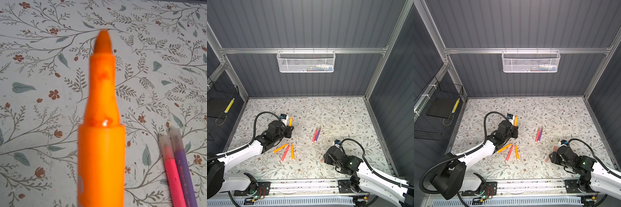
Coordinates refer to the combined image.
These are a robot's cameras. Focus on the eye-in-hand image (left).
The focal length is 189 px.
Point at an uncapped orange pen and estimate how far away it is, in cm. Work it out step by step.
Location: (101, 159)
Endpoints: (78, 160), (125, 161)
Apparent size = √((125 − 78)² + (161 − 160)²) = 47 px
Real size ≈ 1.4 cm
Distance from the camera = focal length × real size ÷ apparent size = 189 × 1.4 ÷ 47 = 5.6 cm
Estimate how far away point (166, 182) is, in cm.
26.8
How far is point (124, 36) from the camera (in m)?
0.393
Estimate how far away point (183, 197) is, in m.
0.249
